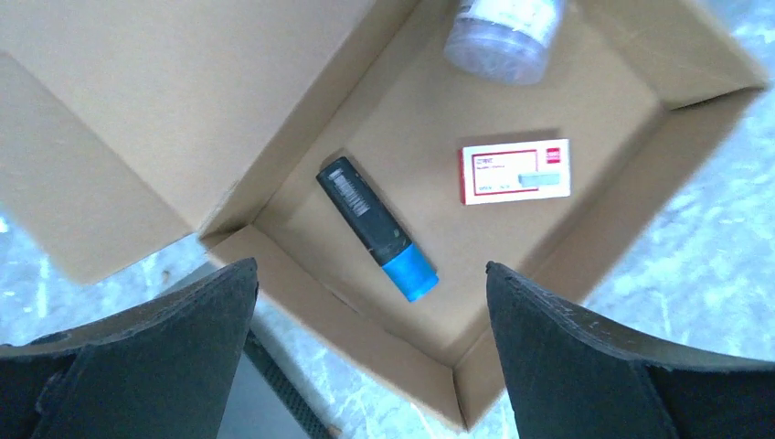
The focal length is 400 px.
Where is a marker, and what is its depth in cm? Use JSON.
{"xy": [391, 247], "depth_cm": 25.8}
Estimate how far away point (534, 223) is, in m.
0.27
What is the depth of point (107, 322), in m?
0.09
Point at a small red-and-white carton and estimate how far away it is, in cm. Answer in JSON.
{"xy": [509, 171], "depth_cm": 25.4}
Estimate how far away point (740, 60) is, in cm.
20.4
